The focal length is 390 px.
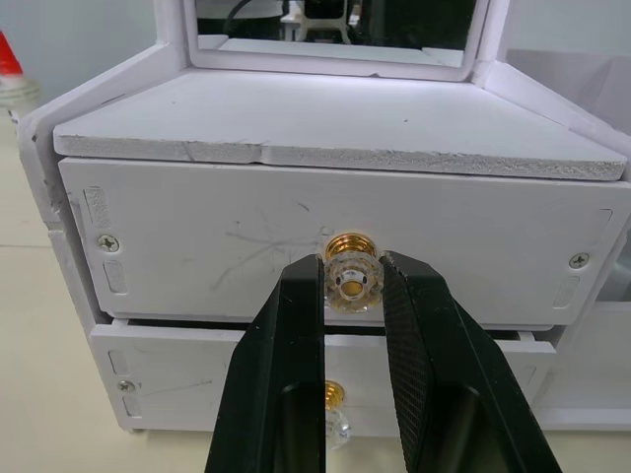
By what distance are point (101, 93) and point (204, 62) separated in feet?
0.326

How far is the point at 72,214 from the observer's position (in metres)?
0.107

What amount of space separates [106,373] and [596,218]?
0.513 ft

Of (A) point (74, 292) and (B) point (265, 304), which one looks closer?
(B) point (265, 304)

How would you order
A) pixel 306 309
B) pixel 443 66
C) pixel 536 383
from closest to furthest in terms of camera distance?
pixel 306 309, pixel 536 383, pixel 443 66

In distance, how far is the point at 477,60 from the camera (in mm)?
208

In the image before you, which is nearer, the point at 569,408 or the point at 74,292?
the point at 74,292

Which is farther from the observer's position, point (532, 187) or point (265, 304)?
point (532, 187)

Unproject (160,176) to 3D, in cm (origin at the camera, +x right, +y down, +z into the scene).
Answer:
(-3.8, -1.5, 9.8)

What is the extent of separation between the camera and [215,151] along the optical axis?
0.095 m

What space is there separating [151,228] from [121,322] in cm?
4.0

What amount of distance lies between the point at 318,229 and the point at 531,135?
6.9 centimetres

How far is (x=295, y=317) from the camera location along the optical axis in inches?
2.72

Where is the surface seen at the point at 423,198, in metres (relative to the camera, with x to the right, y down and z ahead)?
(0.029, -0.009, 0.100)

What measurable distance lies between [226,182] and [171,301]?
4.3cm

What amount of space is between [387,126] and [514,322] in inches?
2.86

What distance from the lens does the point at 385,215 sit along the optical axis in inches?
4.01

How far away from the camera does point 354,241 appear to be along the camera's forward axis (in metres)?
0.100

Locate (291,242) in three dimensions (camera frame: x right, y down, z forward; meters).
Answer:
(-0.006, 0.002, 0.107)

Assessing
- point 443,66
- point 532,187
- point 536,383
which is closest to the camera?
point 532,187

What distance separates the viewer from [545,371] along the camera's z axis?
126 millimetres

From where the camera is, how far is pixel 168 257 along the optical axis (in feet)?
0.360

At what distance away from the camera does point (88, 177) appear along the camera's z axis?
0.098 metres
